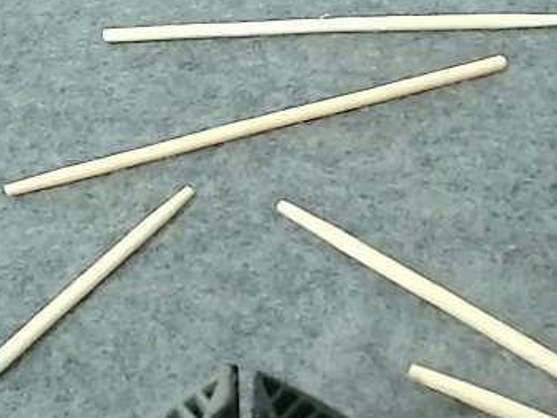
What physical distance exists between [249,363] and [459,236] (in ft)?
0.206

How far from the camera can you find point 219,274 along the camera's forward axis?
18.3 cm

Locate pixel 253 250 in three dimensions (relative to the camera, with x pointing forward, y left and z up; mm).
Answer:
(185, 6, -11)

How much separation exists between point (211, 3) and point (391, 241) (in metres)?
0.104

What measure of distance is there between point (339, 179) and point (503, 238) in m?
0.046

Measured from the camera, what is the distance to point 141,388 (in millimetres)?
169

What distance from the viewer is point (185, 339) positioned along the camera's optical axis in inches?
6.86

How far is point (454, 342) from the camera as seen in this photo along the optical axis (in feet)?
0.554

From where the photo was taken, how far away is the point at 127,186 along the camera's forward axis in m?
0.199

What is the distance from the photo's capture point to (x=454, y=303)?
173 mm

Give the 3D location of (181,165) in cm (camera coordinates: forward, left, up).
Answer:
(20.1, 2.7, 1.2)

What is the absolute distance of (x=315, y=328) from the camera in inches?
6.83

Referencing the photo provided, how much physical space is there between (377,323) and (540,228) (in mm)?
50

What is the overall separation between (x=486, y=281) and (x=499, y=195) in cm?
2.6

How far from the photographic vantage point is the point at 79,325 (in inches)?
7.03

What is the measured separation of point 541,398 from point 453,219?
0.050 metres

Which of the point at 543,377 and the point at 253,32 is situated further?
the point at 253,32

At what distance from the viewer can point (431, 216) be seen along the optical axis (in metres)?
0.187

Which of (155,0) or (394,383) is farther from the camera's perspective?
(155,0)

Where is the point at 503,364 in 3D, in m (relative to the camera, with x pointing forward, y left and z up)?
(0.165, -0.053, -0.036)
